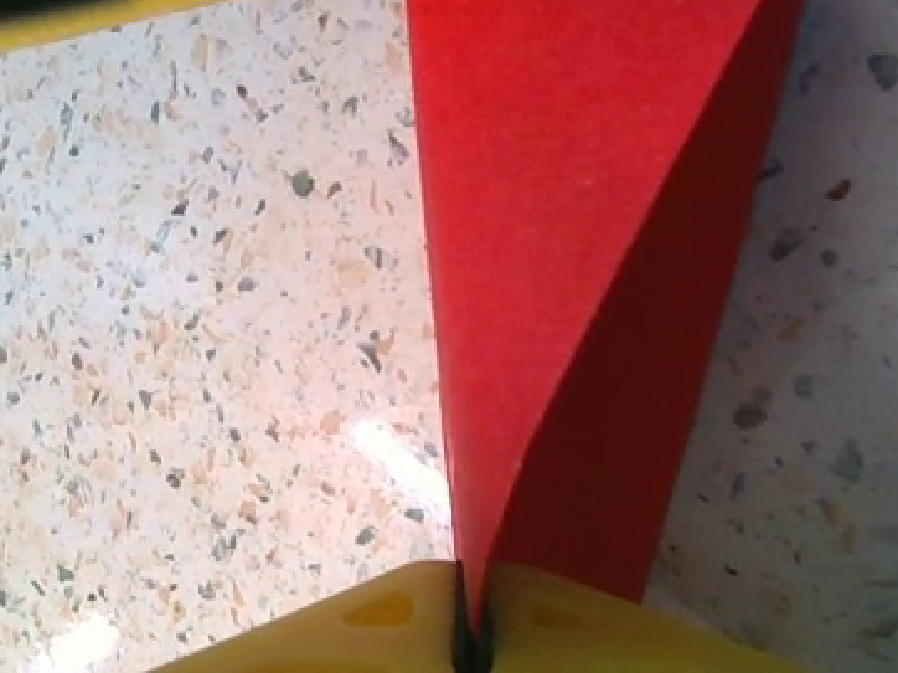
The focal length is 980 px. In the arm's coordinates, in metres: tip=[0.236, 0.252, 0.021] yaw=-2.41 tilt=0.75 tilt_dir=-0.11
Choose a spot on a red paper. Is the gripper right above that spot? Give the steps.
Red paper: at (589, 376)
Going straight down, the gripper lands at: (544, 577)
Error right in the picture ≈ 0.016 m
Error up in the picture ≈ 0.024 m
Picture right, in the arm's axes = (cos(yaw), sin(yaw)) = (cos(-2.41), sin(-2.41)) = (-0.744, -0.668)
Picture up, in the arm's axes = (-sin(yaw), cos(yaw)) = (0.668, -0.744)
Move = error right * picture right + error up * picture up = 0.016 * (-0.744, -0.668) + 0.024 * (0.668, -0.744) = (0.004, -0.029) m
Goal = tip + move = (0.236, 0.252) + (0.004, -0.029) = (0.240, 0.223) m
Length of the move = sqrt(0.004^2 + (-0.029)^2) = 0.029 m
Lined up (within 0.02 m)? 0.029 >= 0.02, so no
